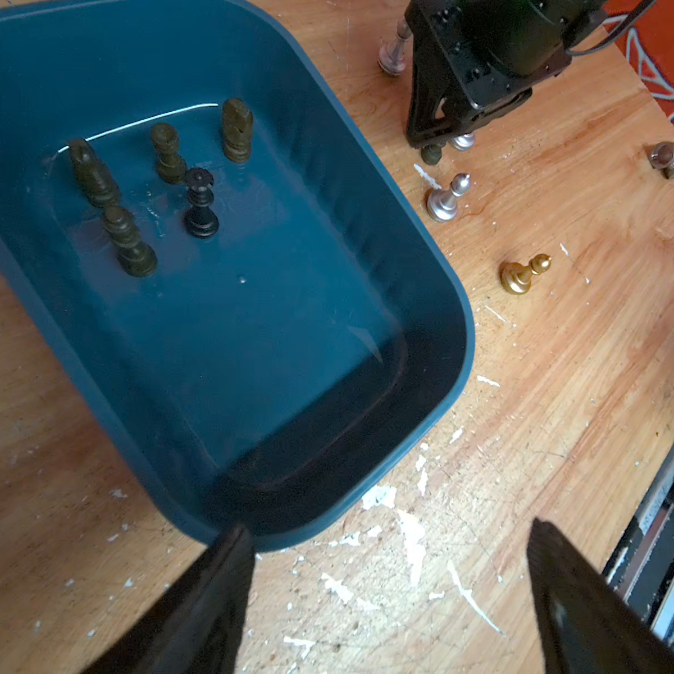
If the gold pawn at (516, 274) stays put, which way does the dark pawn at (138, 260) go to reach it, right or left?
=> right
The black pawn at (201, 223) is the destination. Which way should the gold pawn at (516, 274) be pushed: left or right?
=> left
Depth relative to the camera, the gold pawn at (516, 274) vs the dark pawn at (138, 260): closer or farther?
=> farther
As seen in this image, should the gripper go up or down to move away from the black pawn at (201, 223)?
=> down
